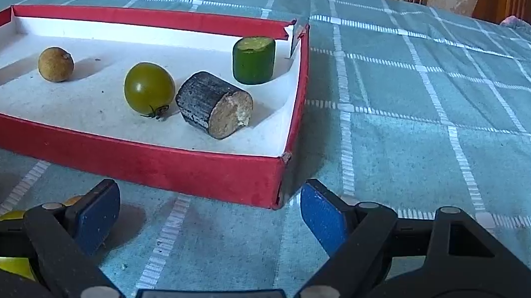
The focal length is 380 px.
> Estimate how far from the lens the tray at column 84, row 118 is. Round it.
25 centimetres
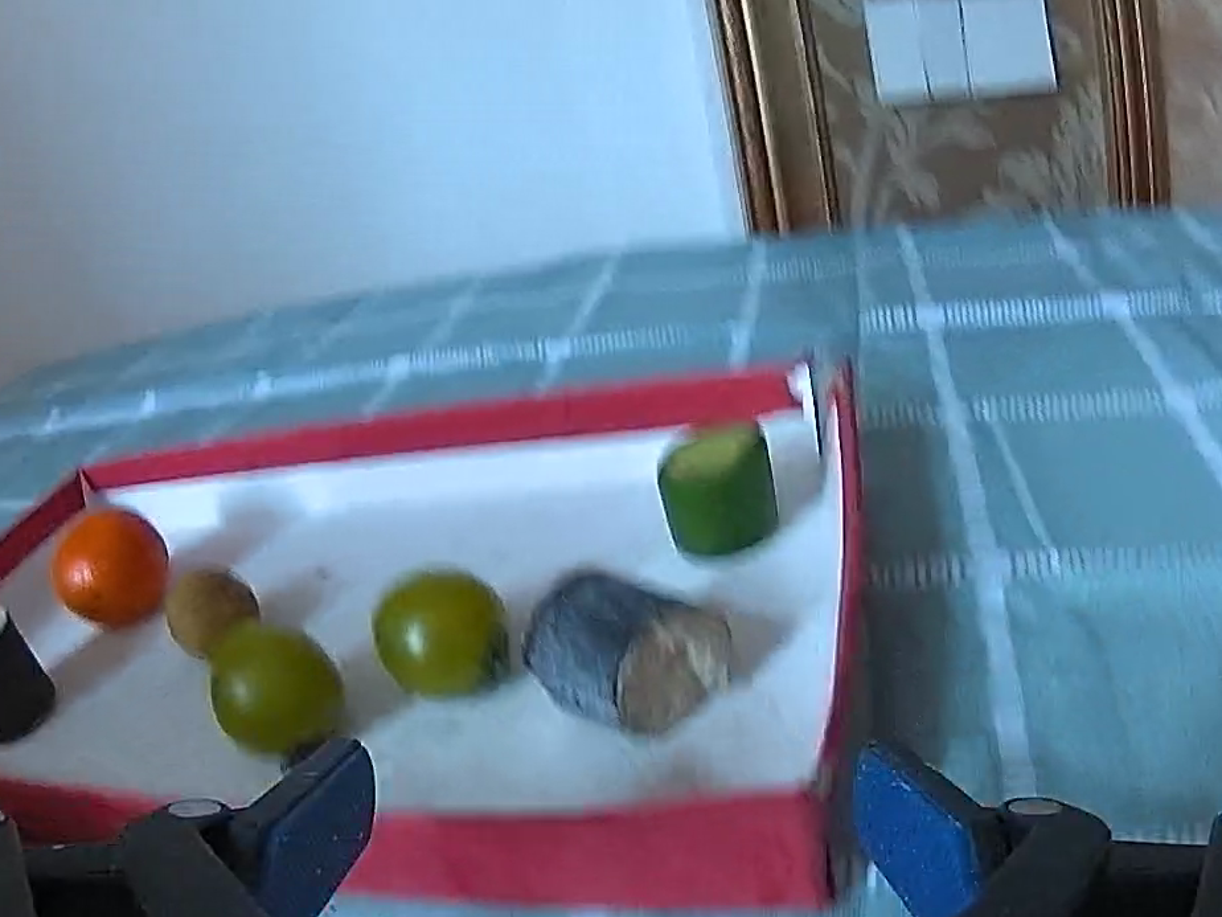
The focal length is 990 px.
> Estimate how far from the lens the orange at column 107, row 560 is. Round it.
31 centimetres
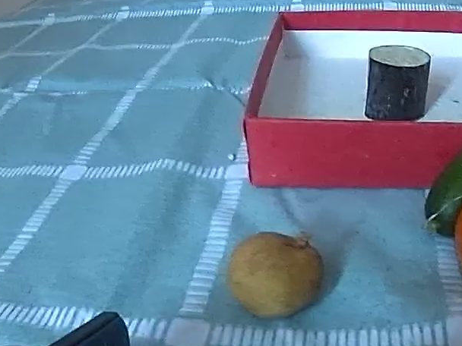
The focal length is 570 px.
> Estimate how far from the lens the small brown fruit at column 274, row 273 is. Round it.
18 centimetres
